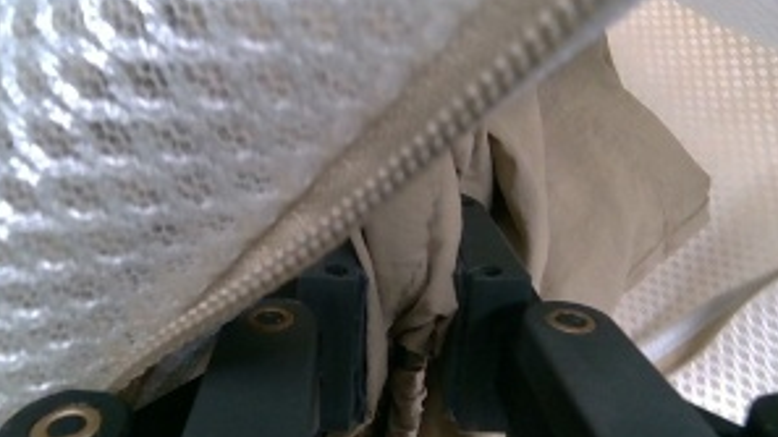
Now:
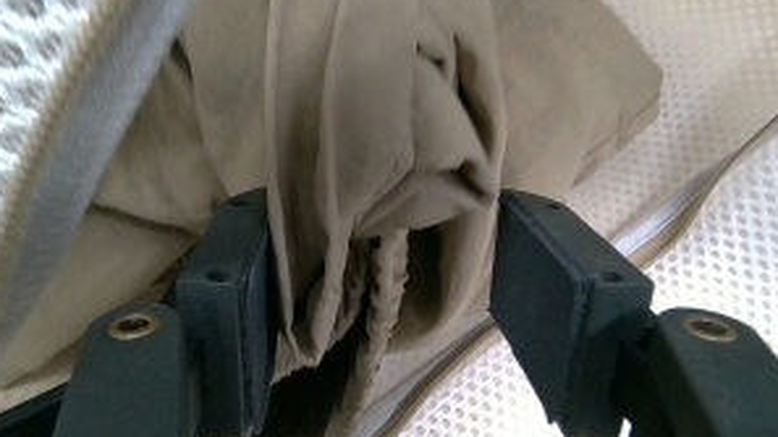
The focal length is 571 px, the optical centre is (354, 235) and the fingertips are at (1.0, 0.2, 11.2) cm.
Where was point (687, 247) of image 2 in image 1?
[702, 366]
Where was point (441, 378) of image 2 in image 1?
out of view
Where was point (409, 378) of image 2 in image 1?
out of view
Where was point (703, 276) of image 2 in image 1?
[717, 397]
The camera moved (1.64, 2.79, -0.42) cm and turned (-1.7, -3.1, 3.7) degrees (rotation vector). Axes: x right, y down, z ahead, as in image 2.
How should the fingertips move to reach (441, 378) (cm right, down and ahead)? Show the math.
Match in image 1: out of view, so can't triangulate
Estimated depth: about 16.9 cm
Right of the camera = (x - centre x) * depth / focal length = (441 - 354) * 16.9 / 571 = 2.6 cm
Down from the camera = (y - centre y) * depth / focal length = (378 - 235) * 16.9 / 571 = 4.2 cm
From the fingertips = (right, down, depth) - fingertips = (2.6, 4.2, 16.9) - (1.0, 0.2, 11.2) = (1.6, 4.0, 5.7) cm
Between the fingers? no
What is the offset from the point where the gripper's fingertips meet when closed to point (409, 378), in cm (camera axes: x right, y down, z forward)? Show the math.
Match in image 1: out of view, so can't triangulate
Estimated depth: about 16.8 cm
Right of the camera = (x - centre x) * depth / focal length = (409 - 354) * 16.8 / 571 = 1.6 cm
Down from the camera = (y - centre y) * depth / focal length = (378 - 235) * 16.8 / 571 = 4.2 cm
From the fingertips = (right, down, depth) - fingertips = (1.6, 4.2, 16.8) - (1.0, 0.2, 11.2) = (0.6, 4.0, 5.6) cm
Between the fingers? no
